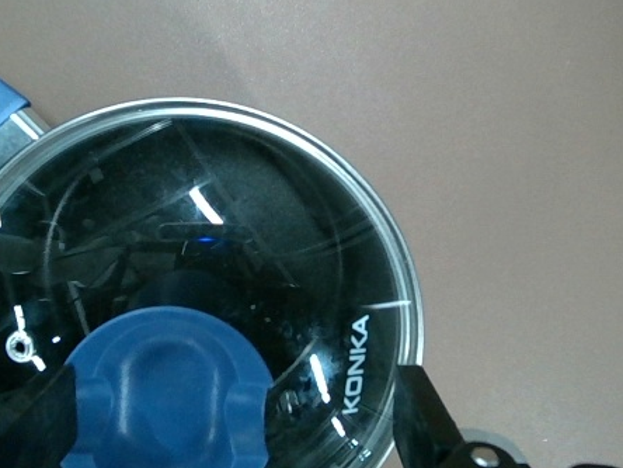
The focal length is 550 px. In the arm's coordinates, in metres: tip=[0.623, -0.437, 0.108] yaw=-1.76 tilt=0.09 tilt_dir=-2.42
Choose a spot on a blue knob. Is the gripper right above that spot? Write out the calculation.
Blue knob: at (169, 402)
Spot straight below the gripper: (236, 375)
Error right in the picture ~ -0.019 m
Error up in the picture ~ 0.000 m
Picture right, in the arm's axes = (cos(yaw), sin(yaw)) = (cos(-1.76), sin(-1.76)) = (-0.188, -0.982)
Picture up, in the arm's axes = (-sin(yaw), cos(yaw)) = (0.982, -0.188)
Move = error right * picture right + error up * picture up = -0.019 * (-0.188, -0.982) + 0.000 * (0.982, -0.188) = (0.004, 0.019) m
Goal = tip + move = (0.623, -0.437) + (0.004, 0.019) = (0.627, -0.418) m
Distance to move = sqrt(0.004**2 + 0.019**2) = 0.019 m
Lined up (within 0.02 m)? 0.019 < 0.02, so yes
